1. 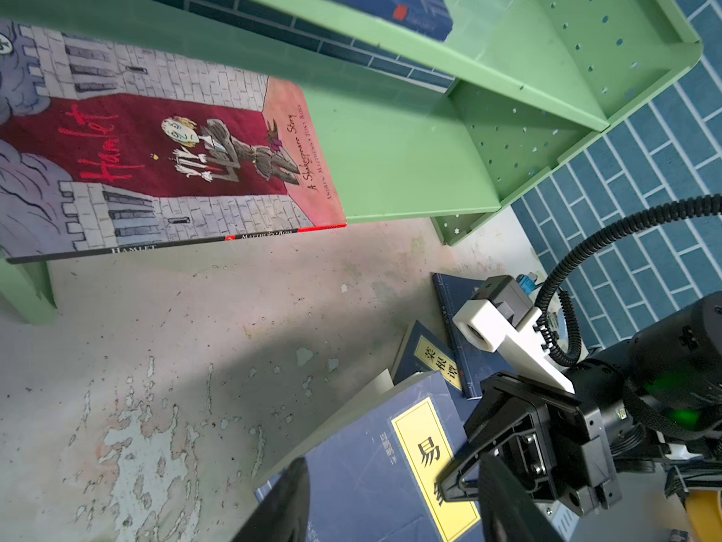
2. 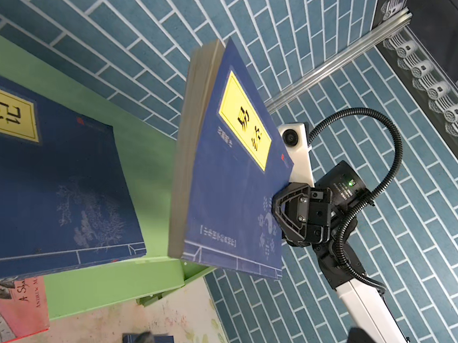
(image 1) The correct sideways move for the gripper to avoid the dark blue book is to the left.
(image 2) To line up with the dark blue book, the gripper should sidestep left.
